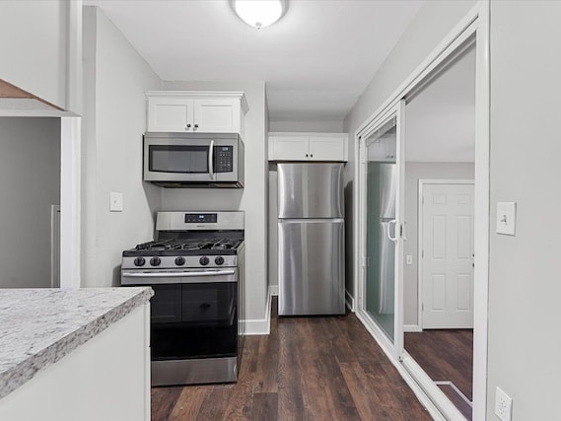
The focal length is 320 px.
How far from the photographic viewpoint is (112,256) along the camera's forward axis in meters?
2.22

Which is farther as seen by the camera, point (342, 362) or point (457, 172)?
point (457, 172)

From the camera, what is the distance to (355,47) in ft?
8.25

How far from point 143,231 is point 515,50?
272 cm

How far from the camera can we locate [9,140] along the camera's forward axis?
2.22 metres

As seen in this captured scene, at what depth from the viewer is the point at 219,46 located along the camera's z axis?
8.32ft

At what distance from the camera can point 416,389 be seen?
2054 millimetres

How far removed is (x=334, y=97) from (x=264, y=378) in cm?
292

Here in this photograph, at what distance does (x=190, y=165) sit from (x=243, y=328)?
4.98 feet

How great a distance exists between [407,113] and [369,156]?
58 centimetres

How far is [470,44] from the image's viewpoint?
155 cm

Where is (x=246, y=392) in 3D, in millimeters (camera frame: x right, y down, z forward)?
(-221, 1214, 2135)

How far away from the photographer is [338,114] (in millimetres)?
4304

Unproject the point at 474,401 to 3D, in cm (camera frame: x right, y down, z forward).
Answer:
(87, 86, 139)

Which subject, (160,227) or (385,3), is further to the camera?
(160,227)

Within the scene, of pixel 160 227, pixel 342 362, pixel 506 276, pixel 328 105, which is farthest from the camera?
pixel 328 105

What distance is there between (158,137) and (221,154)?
0.56 metres

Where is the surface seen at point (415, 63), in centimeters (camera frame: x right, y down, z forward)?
(89, -97, 207)

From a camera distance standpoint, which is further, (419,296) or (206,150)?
(419,296)

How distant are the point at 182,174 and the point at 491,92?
7.56 ft

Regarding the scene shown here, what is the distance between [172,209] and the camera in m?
3.25

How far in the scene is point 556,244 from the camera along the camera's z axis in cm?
97

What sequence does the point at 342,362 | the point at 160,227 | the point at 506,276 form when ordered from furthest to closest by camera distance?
the point at 160,227, the point at 342,362, the point at 506,276
